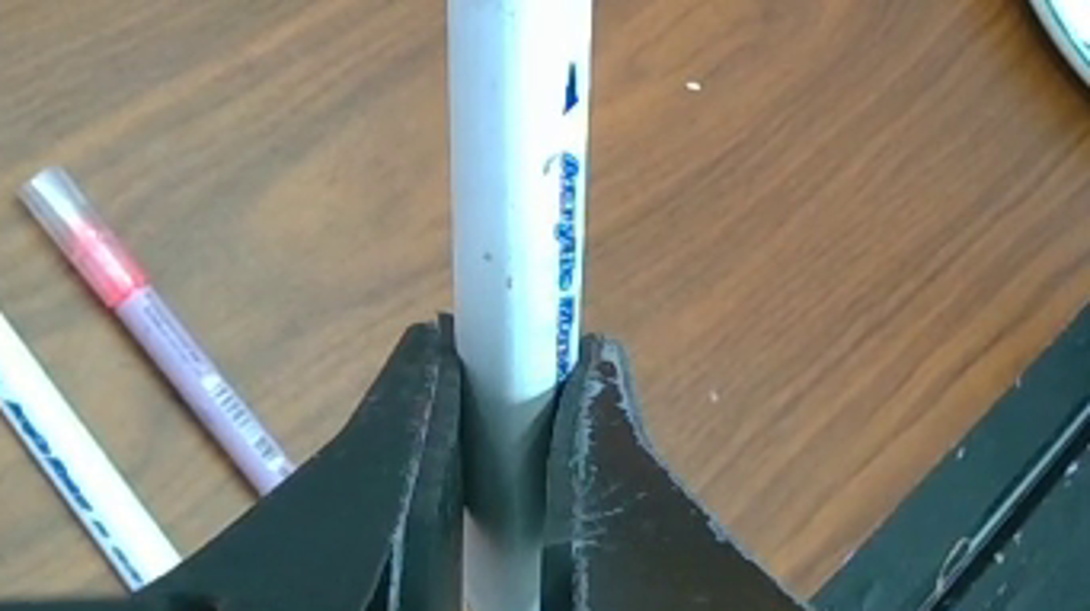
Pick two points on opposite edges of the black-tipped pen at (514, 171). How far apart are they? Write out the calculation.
Real span ~ 1.2 cm
Opposite edges: (452, 171), (586, 171)
Apparent span = 586 - 452 = 134 px
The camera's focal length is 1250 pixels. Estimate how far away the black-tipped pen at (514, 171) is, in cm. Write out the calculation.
Distance = focal length * real span / apparent span = 1250 * 1.2 / 134 = 11.2 cm
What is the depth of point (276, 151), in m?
0.360
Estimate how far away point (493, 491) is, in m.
0.130
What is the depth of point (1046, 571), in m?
0.451
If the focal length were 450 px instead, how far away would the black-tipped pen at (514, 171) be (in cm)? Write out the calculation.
Distance = focal length * real span / apparent span = 450 * 1.2 / 134 = 4.0 cm
